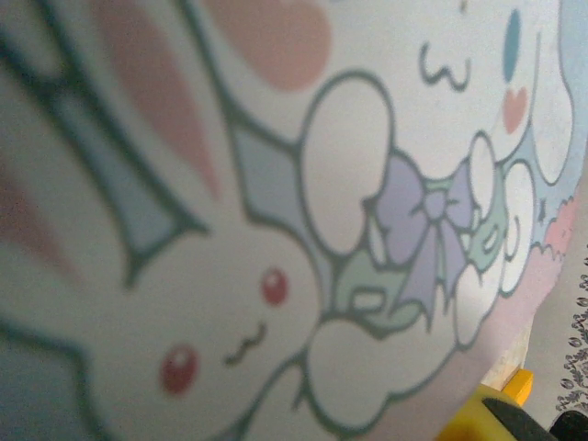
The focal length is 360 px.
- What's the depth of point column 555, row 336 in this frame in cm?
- roughly 52.9 centimetres
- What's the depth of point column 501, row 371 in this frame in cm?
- roughly 39.9 centimetres
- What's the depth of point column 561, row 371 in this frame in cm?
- roughly 51.6 centimetres
